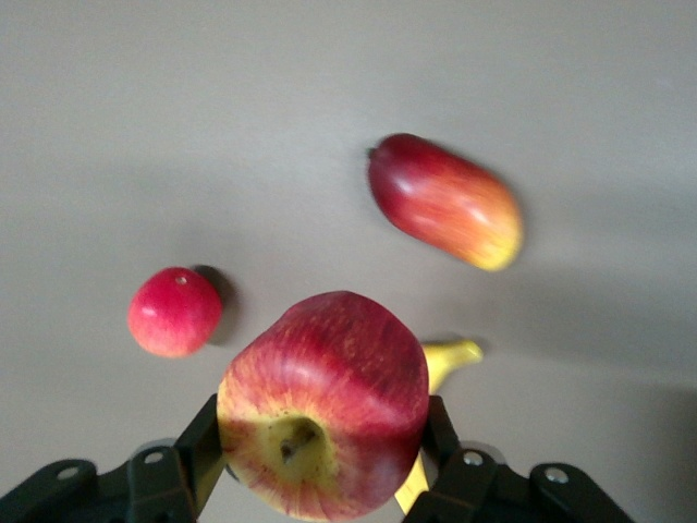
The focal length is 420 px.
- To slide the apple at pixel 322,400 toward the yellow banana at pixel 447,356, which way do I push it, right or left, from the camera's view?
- right
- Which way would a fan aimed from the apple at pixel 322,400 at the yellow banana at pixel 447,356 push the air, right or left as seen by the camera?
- right
